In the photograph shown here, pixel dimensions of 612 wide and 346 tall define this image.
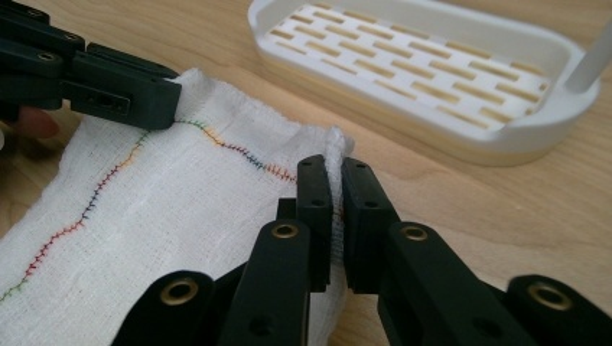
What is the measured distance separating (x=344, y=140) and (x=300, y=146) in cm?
1.8

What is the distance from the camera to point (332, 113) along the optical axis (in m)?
0.158

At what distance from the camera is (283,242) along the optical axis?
0.218ft

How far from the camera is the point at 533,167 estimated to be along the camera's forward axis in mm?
127

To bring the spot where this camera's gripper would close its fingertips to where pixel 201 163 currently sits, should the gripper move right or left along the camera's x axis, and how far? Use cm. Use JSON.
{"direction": "left", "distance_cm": 5.0}

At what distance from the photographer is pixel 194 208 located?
0.359 feet

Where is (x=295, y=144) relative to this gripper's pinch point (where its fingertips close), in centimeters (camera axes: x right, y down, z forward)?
(-1.3, -1.7, 0.9)

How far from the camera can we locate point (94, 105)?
0.113 metres

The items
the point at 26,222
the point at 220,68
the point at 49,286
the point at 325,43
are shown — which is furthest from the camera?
the point at 220,68

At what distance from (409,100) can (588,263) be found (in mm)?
86

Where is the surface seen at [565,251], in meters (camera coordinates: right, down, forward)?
(0.090, 0.028, 0.108)

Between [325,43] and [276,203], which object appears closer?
[276,203]

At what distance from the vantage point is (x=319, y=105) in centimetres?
16.1

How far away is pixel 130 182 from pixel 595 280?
0.166 metres

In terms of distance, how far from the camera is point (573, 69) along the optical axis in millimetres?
113

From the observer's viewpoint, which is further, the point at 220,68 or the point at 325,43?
the point at 220,68

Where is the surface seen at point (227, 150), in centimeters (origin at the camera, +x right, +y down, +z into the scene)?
(-3.2, -0.9, 12.8)

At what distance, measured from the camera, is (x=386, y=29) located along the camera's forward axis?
0.172 m

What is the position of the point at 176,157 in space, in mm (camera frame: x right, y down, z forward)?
(-52, -6, 126)

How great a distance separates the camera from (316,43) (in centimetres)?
17.1

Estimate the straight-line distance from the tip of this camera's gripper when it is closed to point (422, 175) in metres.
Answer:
0.045

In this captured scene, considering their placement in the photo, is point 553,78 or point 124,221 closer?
point 124,221

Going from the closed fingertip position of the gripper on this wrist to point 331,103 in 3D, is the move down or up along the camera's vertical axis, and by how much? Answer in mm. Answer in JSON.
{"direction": "up", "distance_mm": 42}

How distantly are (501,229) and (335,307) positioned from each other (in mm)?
71

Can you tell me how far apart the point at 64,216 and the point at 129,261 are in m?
0.039

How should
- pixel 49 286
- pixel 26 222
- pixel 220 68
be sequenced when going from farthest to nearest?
1. pixel 220 68
2. pixel 26 222
3. pixel 49 286

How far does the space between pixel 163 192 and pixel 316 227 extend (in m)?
0.067
